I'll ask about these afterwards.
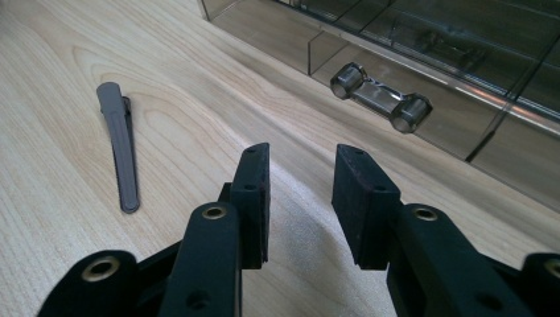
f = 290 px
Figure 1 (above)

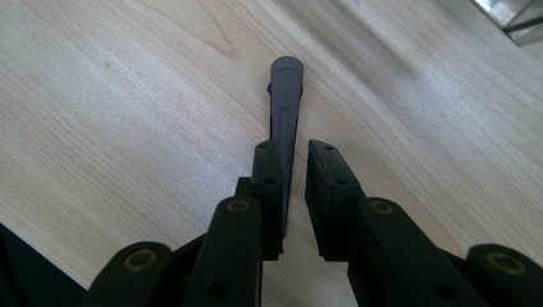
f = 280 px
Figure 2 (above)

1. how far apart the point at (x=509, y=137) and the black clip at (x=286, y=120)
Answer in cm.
9.6 centimeters.
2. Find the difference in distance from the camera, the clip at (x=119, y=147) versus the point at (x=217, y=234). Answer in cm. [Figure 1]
8.3 centimeters.
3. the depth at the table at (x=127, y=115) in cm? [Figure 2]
12.2 centimeters.
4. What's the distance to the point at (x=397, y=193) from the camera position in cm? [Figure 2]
12.1 centimeters.
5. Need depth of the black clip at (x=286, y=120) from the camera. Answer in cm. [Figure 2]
9.8 centimeters.
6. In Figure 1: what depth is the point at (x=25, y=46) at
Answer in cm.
20.8 centimeters.
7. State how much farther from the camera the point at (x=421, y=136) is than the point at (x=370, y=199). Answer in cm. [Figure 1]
5.8 centimeters.
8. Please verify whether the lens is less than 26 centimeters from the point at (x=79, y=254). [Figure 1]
Yes.
